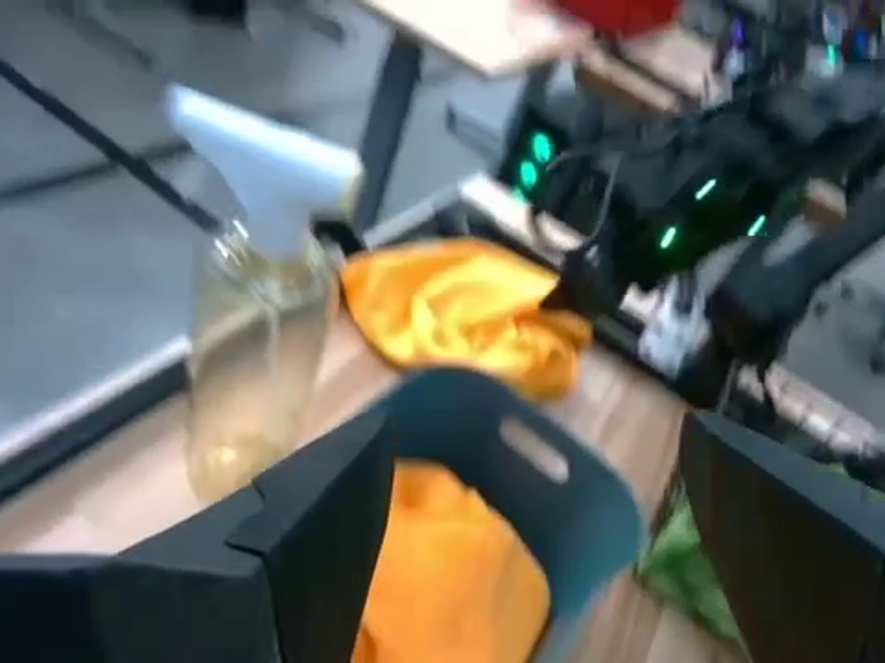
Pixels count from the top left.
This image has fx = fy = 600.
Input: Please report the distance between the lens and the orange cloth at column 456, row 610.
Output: 35.6 centimeters
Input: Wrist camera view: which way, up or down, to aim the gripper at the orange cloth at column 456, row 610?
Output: down
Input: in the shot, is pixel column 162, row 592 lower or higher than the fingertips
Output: lower
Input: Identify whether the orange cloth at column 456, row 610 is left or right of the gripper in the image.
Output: left
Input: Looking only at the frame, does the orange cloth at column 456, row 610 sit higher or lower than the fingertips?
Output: lower
